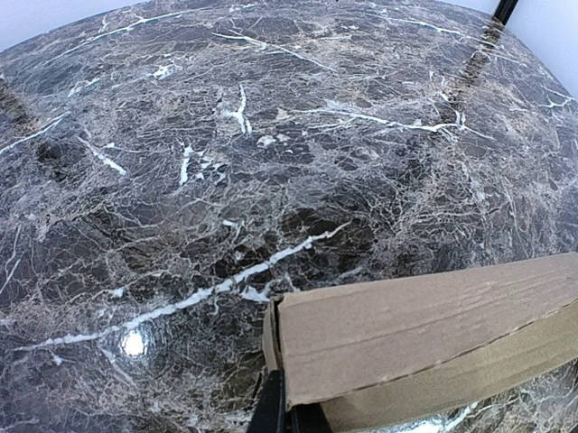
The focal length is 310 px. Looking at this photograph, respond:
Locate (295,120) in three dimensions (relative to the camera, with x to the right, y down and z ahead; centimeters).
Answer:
(1.3, -8.8, 27.2)

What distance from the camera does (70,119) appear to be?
0.266 m

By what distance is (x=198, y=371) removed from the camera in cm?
17.2

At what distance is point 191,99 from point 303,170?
136 millimetres

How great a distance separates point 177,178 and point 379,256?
16.6 cm

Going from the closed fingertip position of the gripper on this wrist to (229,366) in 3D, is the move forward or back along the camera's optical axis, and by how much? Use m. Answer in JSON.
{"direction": "forward", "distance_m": 0.082}

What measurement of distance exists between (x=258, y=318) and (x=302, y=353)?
11.2 cm

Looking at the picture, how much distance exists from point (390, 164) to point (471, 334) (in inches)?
7.69

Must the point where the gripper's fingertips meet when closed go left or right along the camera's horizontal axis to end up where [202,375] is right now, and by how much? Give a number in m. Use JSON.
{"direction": "left", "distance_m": 0.051}

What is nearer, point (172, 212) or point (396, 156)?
point (172, 212)

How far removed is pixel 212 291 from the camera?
0.196 m

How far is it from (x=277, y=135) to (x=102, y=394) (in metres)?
0.243

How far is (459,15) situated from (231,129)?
55.5 cm

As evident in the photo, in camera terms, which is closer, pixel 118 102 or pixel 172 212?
pixel 172 212

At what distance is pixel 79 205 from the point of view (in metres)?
0.221

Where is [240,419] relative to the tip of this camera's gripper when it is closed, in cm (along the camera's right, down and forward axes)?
(-2.7, 6.8, 6.7)

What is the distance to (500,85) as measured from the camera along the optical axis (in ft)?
1.128

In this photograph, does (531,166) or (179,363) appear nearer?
(179,363)

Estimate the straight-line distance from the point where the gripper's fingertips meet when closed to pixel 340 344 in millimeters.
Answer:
23

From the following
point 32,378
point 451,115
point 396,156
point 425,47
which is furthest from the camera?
point 425,47

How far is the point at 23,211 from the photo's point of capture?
8.43 inches

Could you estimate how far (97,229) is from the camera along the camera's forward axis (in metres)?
0.211

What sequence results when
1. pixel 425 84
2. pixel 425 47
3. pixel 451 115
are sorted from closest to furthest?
pixel 451 115 < pixel 425 84 < pixel 425 47

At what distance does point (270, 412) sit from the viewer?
6.6cm

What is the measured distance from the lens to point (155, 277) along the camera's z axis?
19.8cm

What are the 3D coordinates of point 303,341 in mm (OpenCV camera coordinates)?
(7, 37, 88)

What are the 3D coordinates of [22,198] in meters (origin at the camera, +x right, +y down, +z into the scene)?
(-0.243, -0.018, 0.219)
